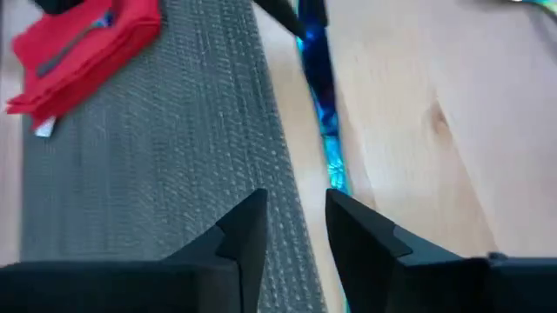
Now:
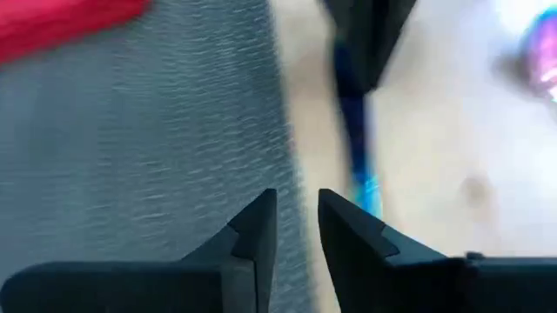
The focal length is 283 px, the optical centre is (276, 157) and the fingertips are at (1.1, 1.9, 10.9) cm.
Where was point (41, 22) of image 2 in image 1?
[87, 68]
